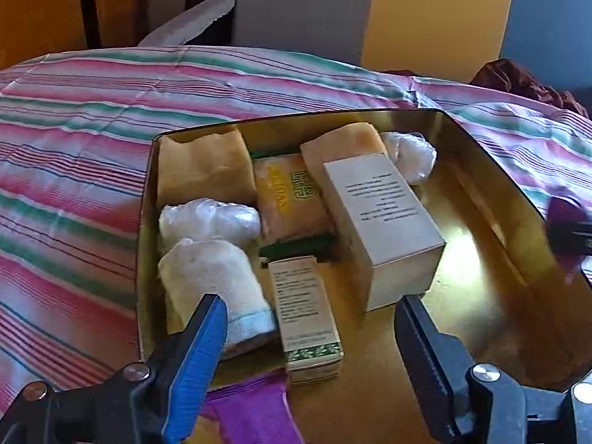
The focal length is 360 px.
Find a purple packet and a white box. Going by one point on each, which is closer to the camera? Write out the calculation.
Purple packet: at (260, 433), depth ≈ 14.6 cm
White box: at (312, 350), depth ≈ 18.5 cm
Depths: 14.6 < 18.5
Closer: purple packet
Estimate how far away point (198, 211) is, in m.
0.240
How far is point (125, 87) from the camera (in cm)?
44.7
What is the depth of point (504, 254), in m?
0.280
